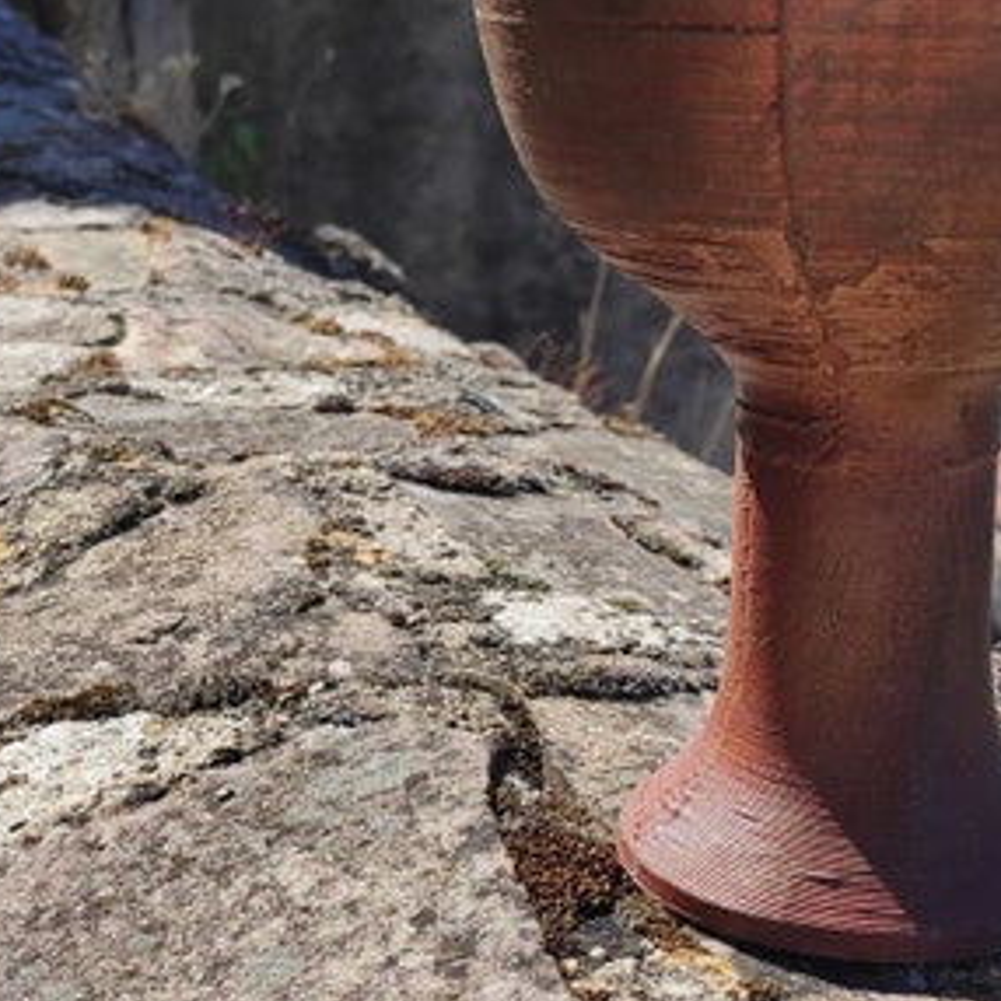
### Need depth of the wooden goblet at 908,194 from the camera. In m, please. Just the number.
0.363

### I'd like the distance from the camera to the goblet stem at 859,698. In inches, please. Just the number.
15.7

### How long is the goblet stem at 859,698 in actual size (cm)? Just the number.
6.8

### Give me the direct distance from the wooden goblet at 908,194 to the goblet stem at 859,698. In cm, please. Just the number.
6.7

